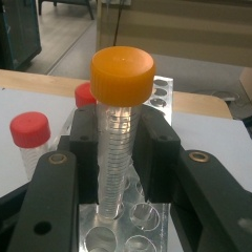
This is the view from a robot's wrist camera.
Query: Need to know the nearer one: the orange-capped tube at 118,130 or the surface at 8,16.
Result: Pretty sure it's the orange-capped tube at 118,130.
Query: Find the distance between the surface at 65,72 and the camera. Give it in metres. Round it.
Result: Somewhere near 1.86m.
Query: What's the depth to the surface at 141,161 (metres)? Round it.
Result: About 0.09m from the camera.
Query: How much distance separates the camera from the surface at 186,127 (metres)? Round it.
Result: That's 0.35m.
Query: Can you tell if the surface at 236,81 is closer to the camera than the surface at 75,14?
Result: Yes.
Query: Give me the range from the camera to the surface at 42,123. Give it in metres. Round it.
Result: That's 0.12m.
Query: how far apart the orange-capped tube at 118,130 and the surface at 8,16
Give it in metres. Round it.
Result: That's roughly 1.67m.
